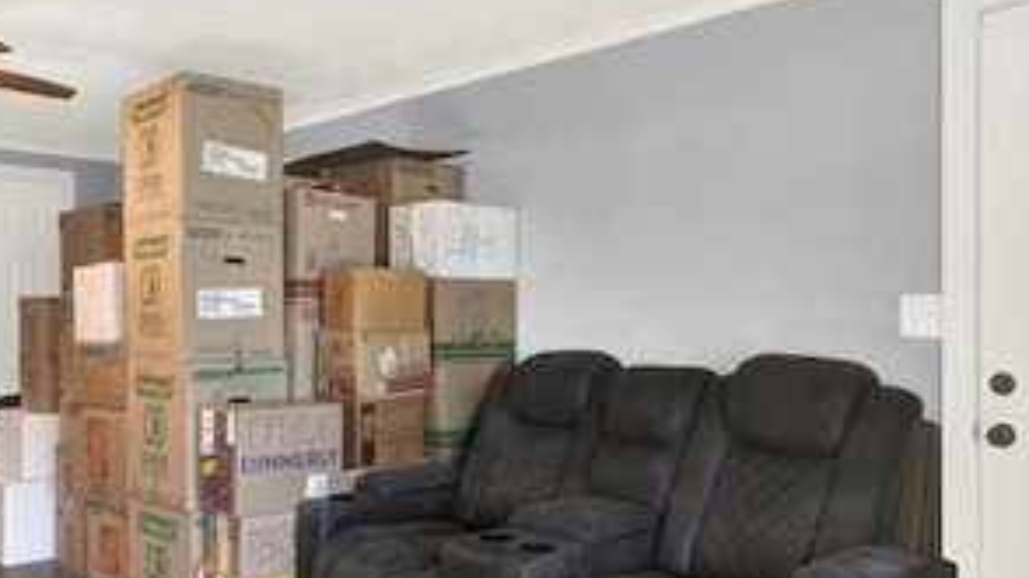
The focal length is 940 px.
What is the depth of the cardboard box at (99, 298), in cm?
393.8
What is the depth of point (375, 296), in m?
3.654
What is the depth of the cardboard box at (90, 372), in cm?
408.2
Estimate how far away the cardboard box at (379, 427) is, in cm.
365.0
